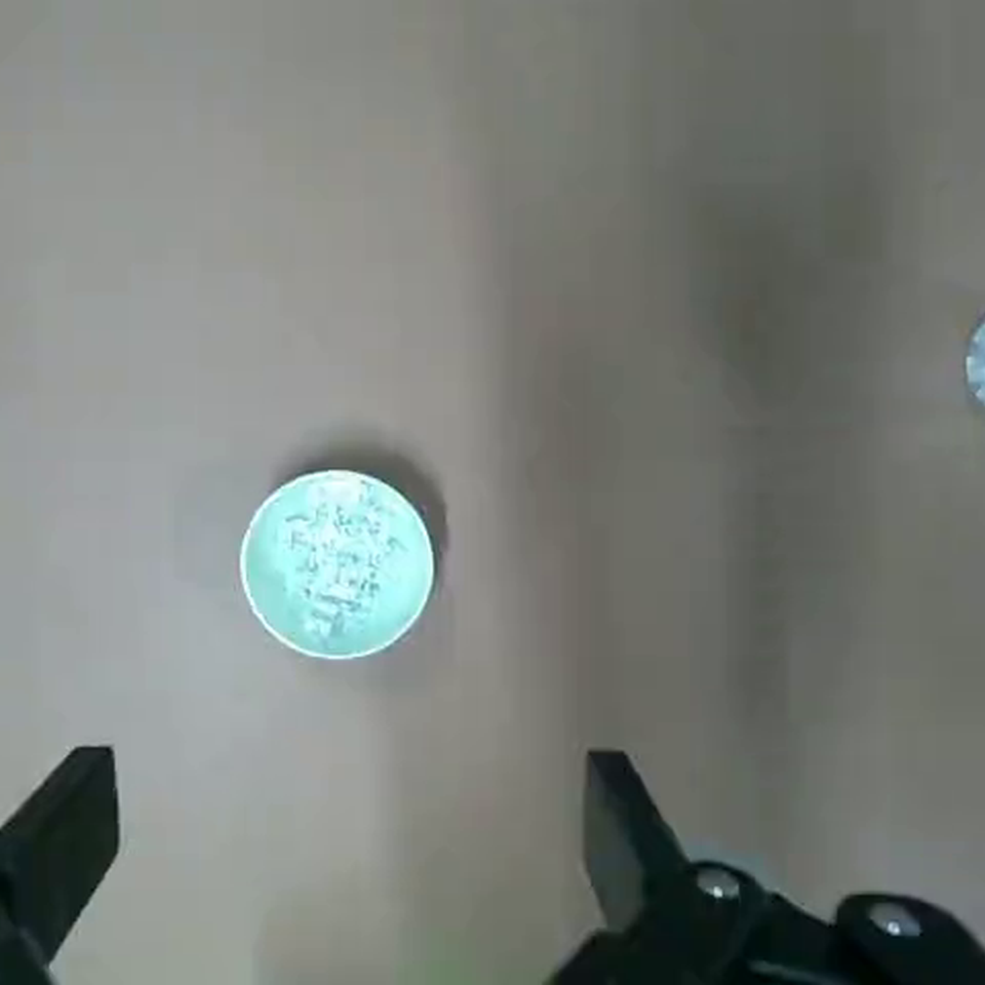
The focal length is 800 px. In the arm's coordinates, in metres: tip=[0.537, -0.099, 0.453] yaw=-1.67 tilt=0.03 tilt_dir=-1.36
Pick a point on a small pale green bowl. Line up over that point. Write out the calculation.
Small pale green bowl: at (337, 563)
Going straight down, the gripper lands at: (380, 504)
Offset right in the image ≈ -0.033 m
Offset up in the image ≈ -0.045 m
Image right, in the arm's axes = (cos(yaw), sin(yaw)) = (cos(-1.67), sin(-1.67)) = (-0.099, -0.995)
Image up, in the arm's axes = (-sin(yaw), cos(yaw)) = (0.995, -0.099)
Move = offset right · image right + offset up · image up = -0.033 · (-0.099, -0.995) + (-0.045) · (0.995, -0.099) = (-0.042, 0.037) m
New position = tip + move = (0.537, -0.099) + (-0.042, 0.037) = (0.495, -0.062) m
Length of the move = √((-0.042)² + 0.037²) = 0.056 m
Lined up to begin with (within 0.02 m)? 0.056 ≥ 0.02, so no
